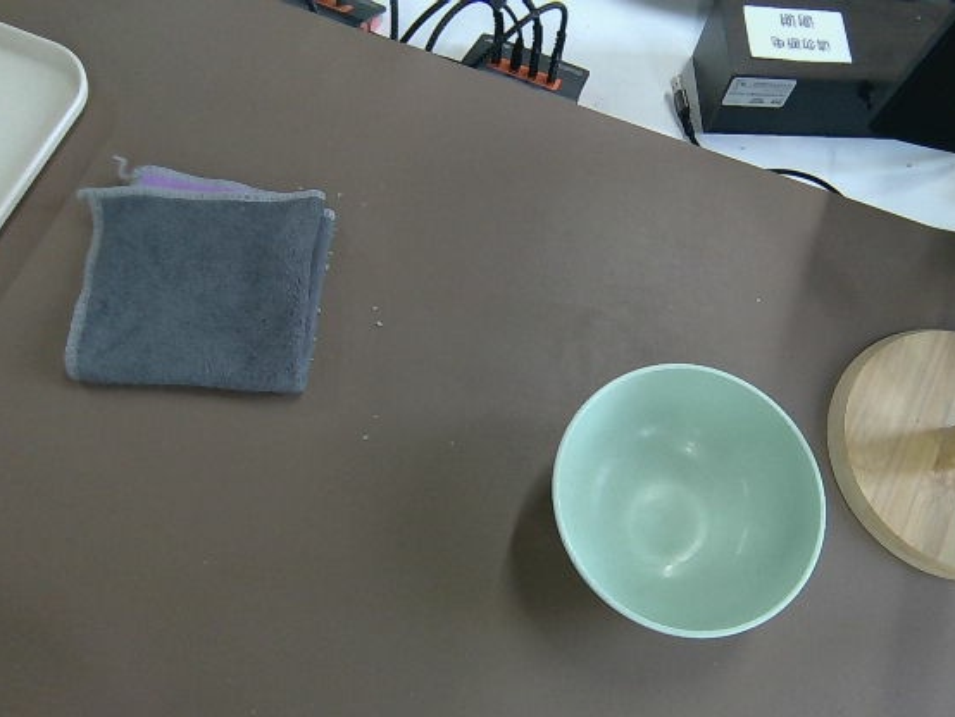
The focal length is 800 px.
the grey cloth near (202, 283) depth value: 43.8 cm
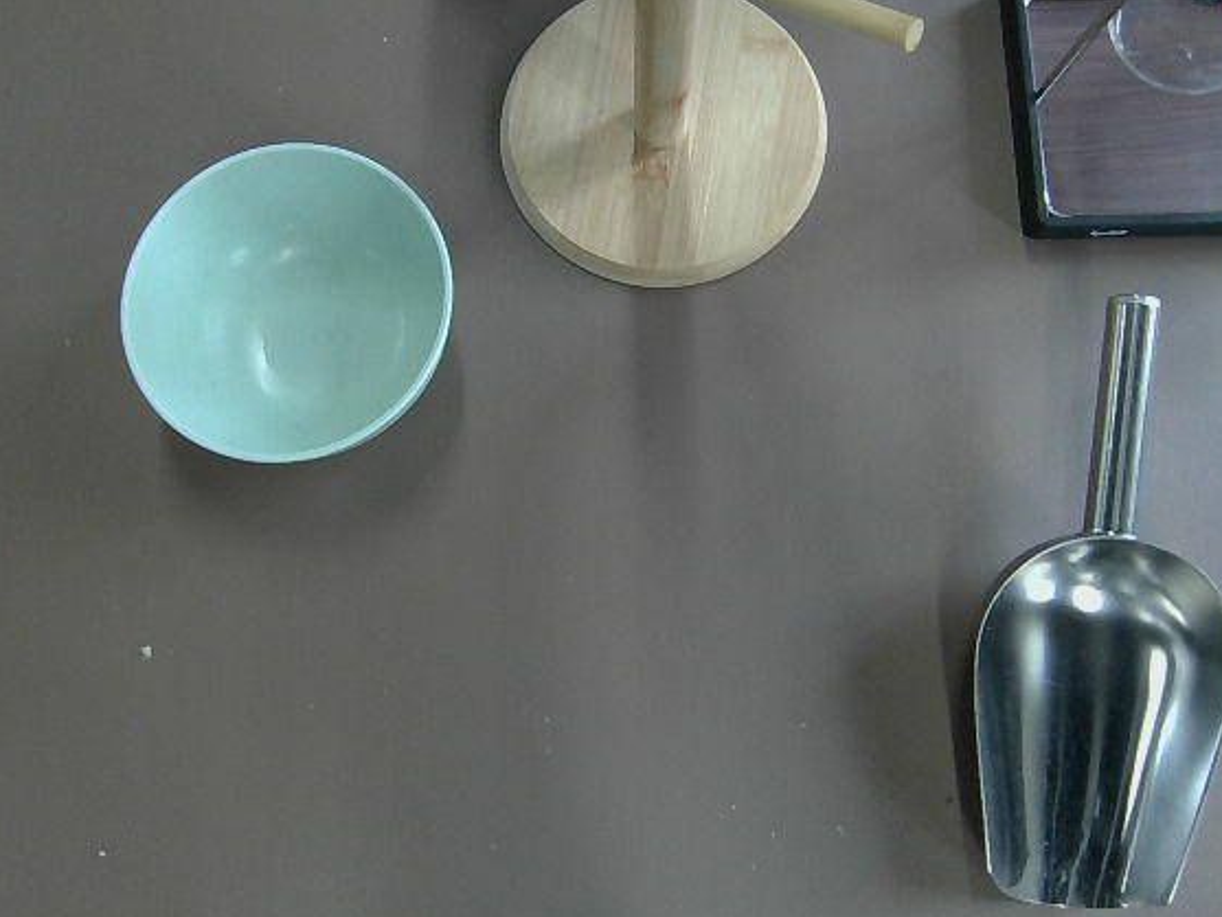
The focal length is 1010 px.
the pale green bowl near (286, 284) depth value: 45.4 cm
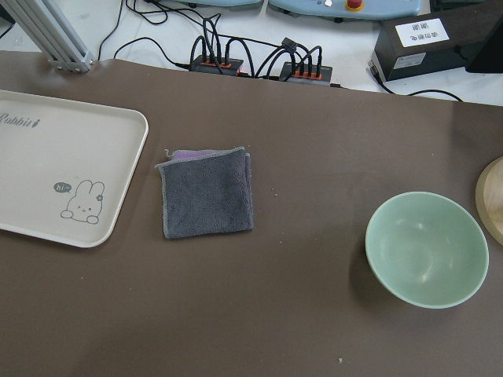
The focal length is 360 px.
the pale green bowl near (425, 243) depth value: 45.7 cm
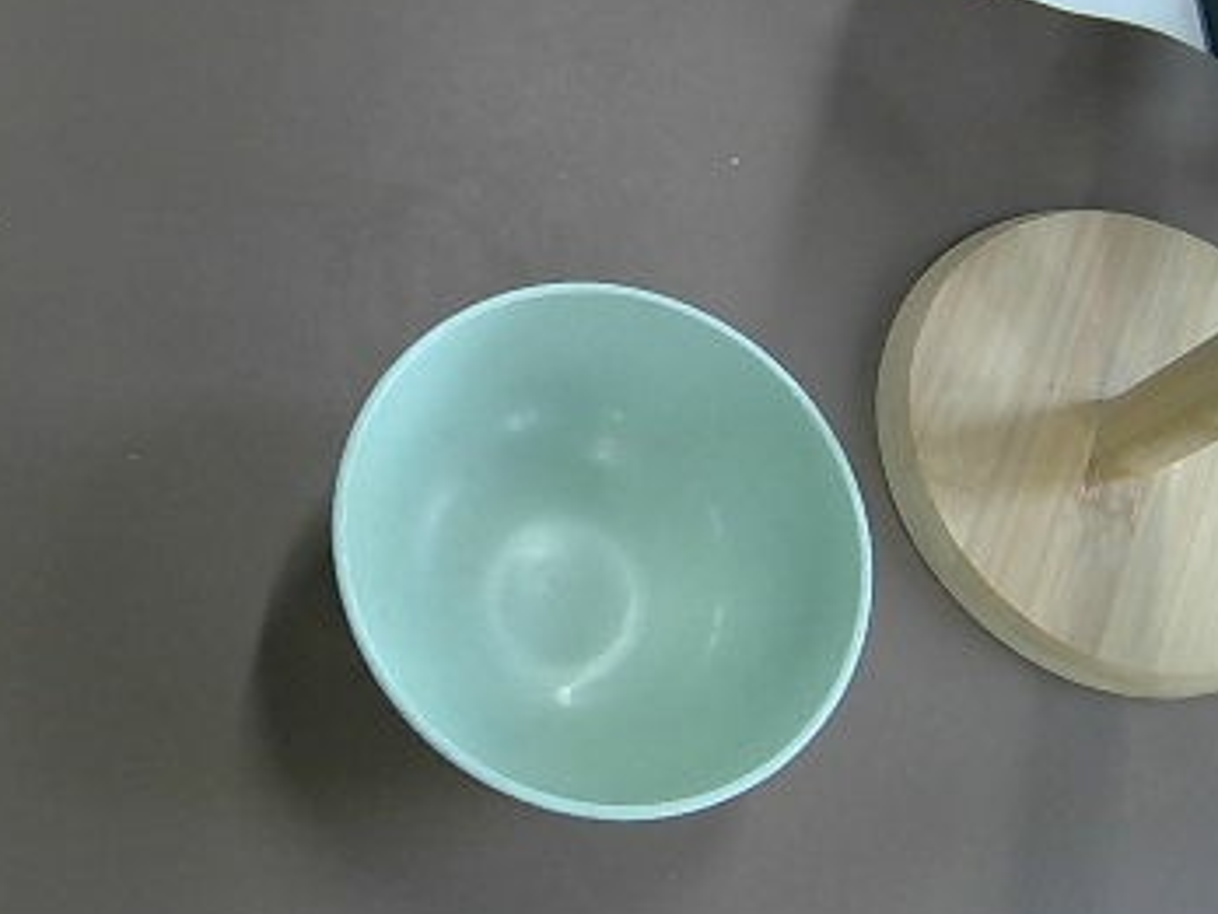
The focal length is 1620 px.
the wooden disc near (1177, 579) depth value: 46.2 cm
